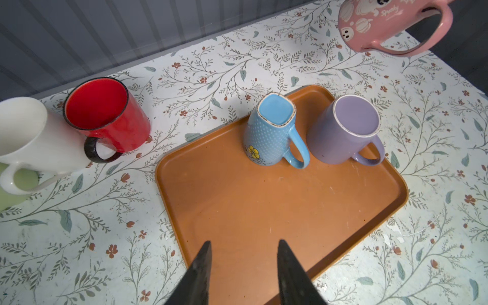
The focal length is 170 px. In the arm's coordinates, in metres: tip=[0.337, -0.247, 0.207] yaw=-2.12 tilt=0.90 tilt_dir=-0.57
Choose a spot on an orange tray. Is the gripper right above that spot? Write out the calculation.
Orange tray: at (241, 204)
Where the gripper would land: (239, 243)
Gap right in the image ≈ 0.003 m
Gap up in the image ≈ 0.053 m
Image right, in the arm's axes = (cos(yaw), sin(yaw)) = (cos(-2.12), sin(-2.12)) = (-0.522, -0.853)
Image up, in the arm's axes = (-sin(yaw), cos(yaw)) = (0.853, -0.522)
Move = gap right × image right + gap up × image up = 0.003 × (-0.522, -0.853) + 0.053 × (0.853, -0.522) = (0.044, -0.030) m
Target = tip + move = (0.337, -0.247) + (0.044, -0.030) = (0.381, -0.277) m
Length of the move = √(0.044² + (-0.030)²) = 0.053 m
Lined up (within 0.02 m)? 0.053 ≥ 0.02, so no
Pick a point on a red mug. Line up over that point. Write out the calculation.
Red mug: at (102, 110)
Where the gripper would land: (239, 243)
Gap right in the image ≈ -0.235 m
Gap up in the image ≈ 0.195 m
Image right, in the arm's axes = (cos(yaw), sin(yaw)) = (cos(-2.12), sin(-2.12)) = (-0.522, -0.853)
Image up, in the arm's axes = (-sin(yaw), cos(yaw)) = (0.853, -0.522)
Move = gap right × image right + gap up × image up = -0.235 × (-0.522, -0.853) + 0.195 × (0.853, -0.522) = (0.289, 0.099) m
Target = tip + move = (0.337, -0.247) + (0.289, 0.099) = (0.626, -0.148) m
Length of the move = √(0.289² + 0.099²) = 0.305 m
Lined up before moving (within 0.02 m)? 0.305 ≥ 0.02, so no
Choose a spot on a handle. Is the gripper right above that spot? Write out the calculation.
Handle: at (293, 161)
Where the gripper would land: (239, 243)
Gap right in the image ≈ 0.093 m
Gap up in the image ≈ 0.117 m
Image right, in the arm's axes = (cos(yaw), sin(yaw)) = (cos(-2.12), sin(-2.12)) = (-0.522, -0.853)
Image up, in the arm's axes = (-sin(yaw), cos(yaw)) = (0.853, -0.522)
Move = gap right × image right + gap up × image up = 0.093 × (-0.522, -0.853) + 0.117 × (0.853, -0.522) = (0.051, -0.140) m
Target = tip + move = (0.337, -0.247) + (0.051, -0.140) = (0.388, -0.387) m
Length of the move = √(0.051² + (-0.140)²) = 0.149 m
Lined up (within 0.02 m)? 0.149 ≥ 0.02, so no
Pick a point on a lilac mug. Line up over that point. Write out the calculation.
Lilac mug: at (344, 129)
Where the gripper would land: (239, 243)
Gap right in the image ≈ 0.149 m
Gap up in the image ≈ 0.136 m
Image right, in the arm's axes = (cos(yaw), sin(yaw)) = (cos(-2.12), sin(-2.12)) = (-0.522, -0.853)
Image up, in the arm's axes = (-sin(yaw), cos(yaw)) = (0.853, -0.522)
Move = gap right × image right + gap up × image up = 0.149 × (-0.522, -0.853) + 0.136 × (0.853, -0.522) = (0.038, -0.198) m
Target = tip + move = (0.337, -0.247) + (0.038, -0.198) = (0.375, -0.445) m
Length of the move = √(0.038² + (-0.198)²) = 0.202 m
Lined up before moving (within 0.02 m)? 0.202 ≥ 0.02, so no
